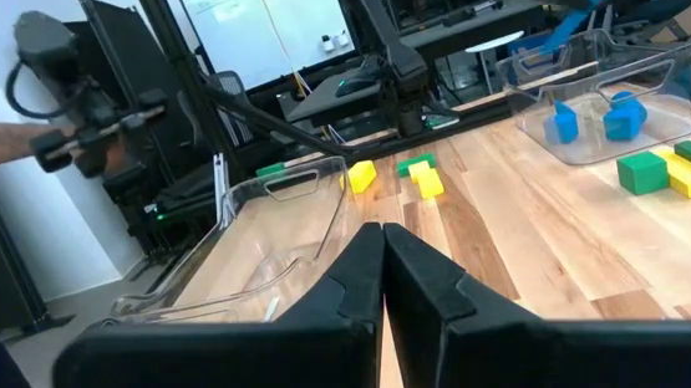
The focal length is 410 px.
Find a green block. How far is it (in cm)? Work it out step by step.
Position in the image: (643, 170)
Endpoints: (638, 155), (648, 192)
Size in the image = √((648 - 638)² + (192 - 155)²) = 38 px
Physical size ≈ 3.9 cm
Distance from the camera = focal length · physical size / size in the image = 410 · 3.9 / 38 = 42.1 cm
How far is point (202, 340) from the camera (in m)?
0.036
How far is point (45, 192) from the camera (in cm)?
216.7
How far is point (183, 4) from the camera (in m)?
2.815
